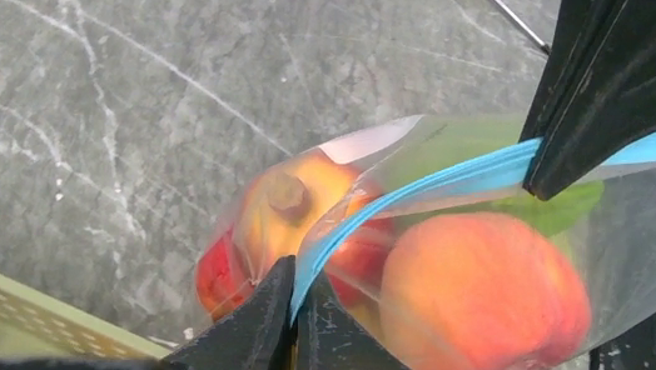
> How distant is the peach-coloured fruit at <482, 293> from the zipper at <431, 185>?
51 mm
> Report the point-to-point distance between point <130, 194> and point <49, 315>.
123 mm
> Check: the zipper at <431, 185> nearer than 200 mm to camera?
Yep
> What is the distance between the camera and the peach-coloured fruit at <482, 293>?
177 mm
> What's the camera's distance to point <570, 229>?
184 mm
> Say which is more distant from the camera: point <130, 194> or point <584, 44>.
Point <130, 194>
> Give me the range from the camera to point <493, 340>.
179 mm
> Can you tell me which is farther away, point <15, 348> or point <546, 330>?
Point <15, 348>
